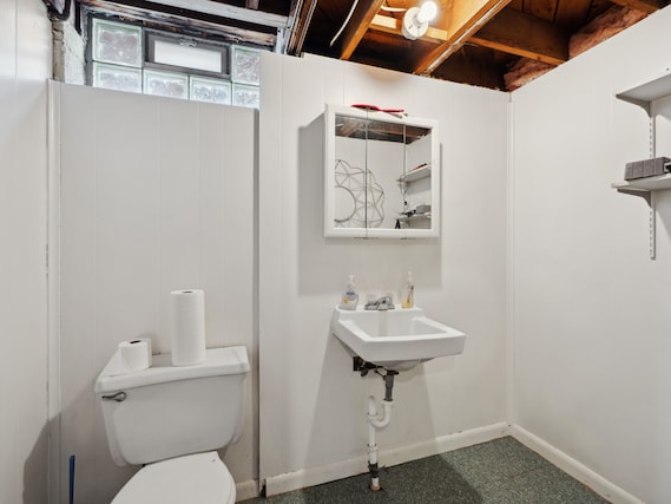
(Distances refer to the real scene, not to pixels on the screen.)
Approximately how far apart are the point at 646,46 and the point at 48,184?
2550mm

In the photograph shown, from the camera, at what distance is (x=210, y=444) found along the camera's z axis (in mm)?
1394

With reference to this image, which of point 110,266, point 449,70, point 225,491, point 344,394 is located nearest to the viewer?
point 225,491

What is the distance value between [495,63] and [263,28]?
62.8 inches

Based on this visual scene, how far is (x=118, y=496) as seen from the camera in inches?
43.7

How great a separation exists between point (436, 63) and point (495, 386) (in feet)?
6.36

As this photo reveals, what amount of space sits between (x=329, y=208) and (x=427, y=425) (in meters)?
1.34

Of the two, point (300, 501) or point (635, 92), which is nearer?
point (635, 92)

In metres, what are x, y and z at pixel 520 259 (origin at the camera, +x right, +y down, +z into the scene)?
(1.13, 0.04, 2.03)

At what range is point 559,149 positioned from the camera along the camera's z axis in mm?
1783

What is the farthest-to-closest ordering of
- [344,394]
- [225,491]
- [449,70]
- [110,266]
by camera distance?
[449,70] → [344,394] → [110,266] → [225,491]

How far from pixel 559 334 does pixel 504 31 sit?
1670 millimetres

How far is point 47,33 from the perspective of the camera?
4.87 ft

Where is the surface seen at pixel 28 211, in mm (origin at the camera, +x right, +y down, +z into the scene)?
(-1110, -145, 1295)

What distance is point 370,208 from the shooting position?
1.76m

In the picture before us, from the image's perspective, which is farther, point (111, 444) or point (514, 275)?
point (514, 275)

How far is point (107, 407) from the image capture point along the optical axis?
50.3 inches

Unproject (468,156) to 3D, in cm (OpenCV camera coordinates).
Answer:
(80, -57, 201)

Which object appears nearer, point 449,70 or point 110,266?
point 110,266

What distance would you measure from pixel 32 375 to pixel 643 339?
2453 millimetres

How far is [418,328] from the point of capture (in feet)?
5.77

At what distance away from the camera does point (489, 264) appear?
6.77ft

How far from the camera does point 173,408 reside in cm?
135
